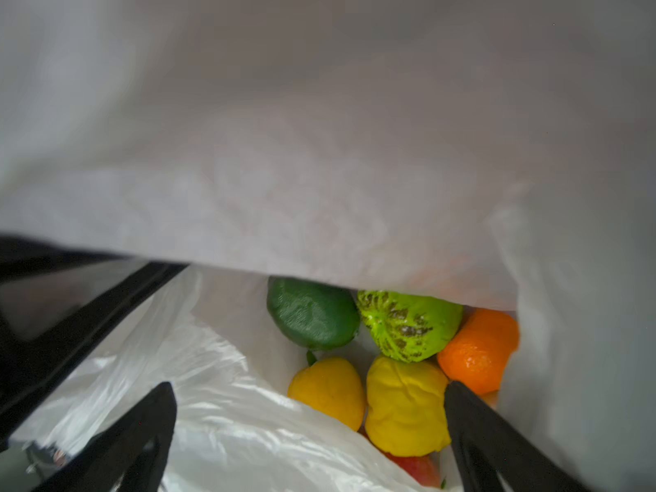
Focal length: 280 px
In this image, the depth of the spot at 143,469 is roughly 78mm.
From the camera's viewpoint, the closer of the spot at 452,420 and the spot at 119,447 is the spot at 119,447.
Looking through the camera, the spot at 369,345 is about 218mm away.
